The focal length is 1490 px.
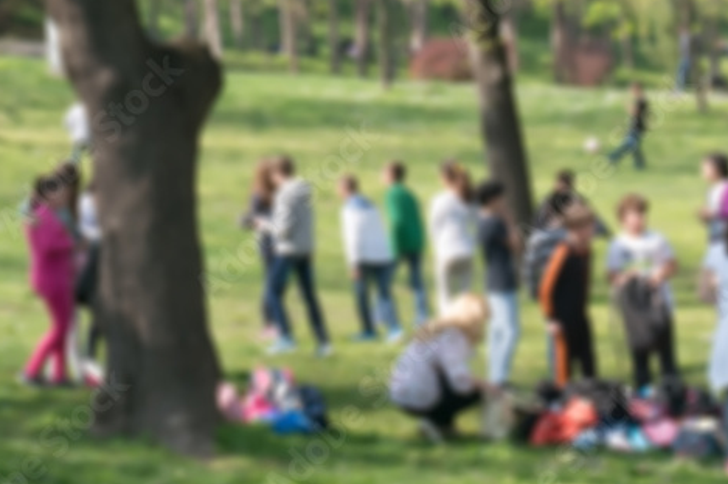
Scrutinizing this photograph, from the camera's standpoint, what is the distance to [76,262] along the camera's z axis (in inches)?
470

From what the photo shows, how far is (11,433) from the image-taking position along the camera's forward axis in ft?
35.2

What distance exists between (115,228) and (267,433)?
184cm

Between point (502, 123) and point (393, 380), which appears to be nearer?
point (393, 380)

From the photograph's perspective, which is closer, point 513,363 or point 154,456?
point 154,456

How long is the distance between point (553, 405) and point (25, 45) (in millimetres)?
37610

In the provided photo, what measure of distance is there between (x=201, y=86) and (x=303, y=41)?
60324 millimetres

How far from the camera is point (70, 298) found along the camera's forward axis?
38.7 feet

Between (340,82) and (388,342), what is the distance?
2839 cm

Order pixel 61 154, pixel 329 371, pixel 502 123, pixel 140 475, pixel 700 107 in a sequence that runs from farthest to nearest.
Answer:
pixel 700 107
pixel 61 154
pixel 502 123
pixel 329 371
pixel 140 475

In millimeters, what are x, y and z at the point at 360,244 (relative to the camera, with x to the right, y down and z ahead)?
(-26, 20, 13770)

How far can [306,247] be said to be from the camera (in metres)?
13.2

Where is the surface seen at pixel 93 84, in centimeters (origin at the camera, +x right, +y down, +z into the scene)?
(-180, -105, 1002)

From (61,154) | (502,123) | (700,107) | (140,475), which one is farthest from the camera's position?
(700,107)

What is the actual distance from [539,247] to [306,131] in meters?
19.9

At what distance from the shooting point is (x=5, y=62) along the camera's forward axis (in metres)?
38.8

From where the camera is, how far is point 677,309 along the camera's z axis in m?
16.2

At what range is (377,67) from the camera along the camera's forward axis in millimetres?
59701

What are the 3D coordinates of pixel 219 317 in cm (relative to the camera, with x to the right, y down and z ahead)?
(-148, 77, 1549)

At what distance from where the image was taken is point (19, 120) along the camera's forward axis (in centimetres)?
3025

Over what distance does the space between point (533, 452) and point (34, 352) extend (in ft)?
15.0

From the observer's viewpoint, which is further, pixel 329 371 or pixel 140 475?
pixel 329 371

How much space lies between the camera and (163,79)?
10.1 meters
